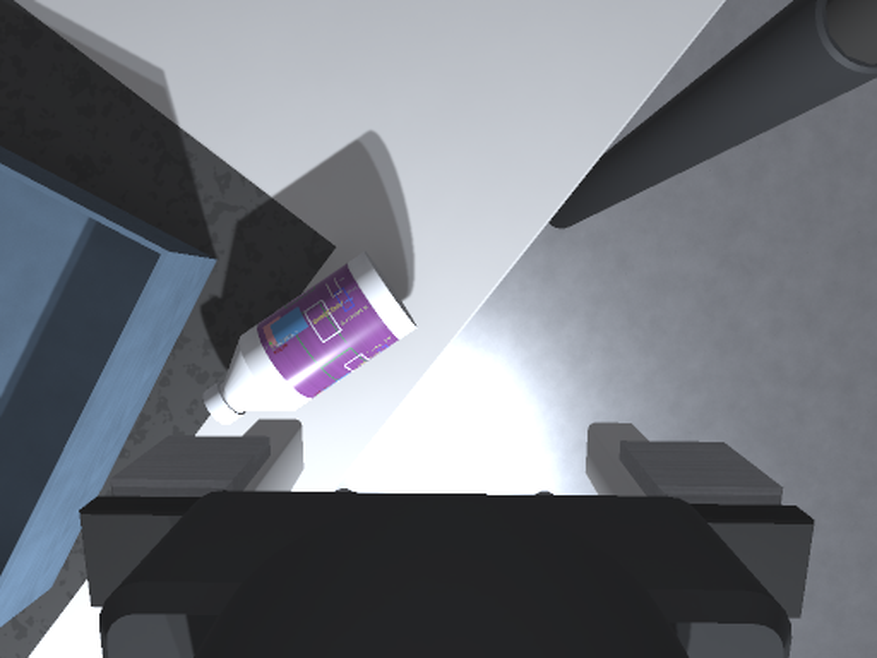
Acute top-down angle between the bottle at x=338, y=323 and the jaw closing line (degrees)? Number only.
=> 35
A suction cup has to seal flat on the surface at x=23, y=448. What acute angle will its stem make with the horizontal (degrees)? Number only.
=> 90
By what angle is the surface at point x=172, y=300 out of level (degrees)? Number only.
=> 90
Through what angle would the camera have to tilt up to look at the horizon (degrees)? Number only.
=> 86
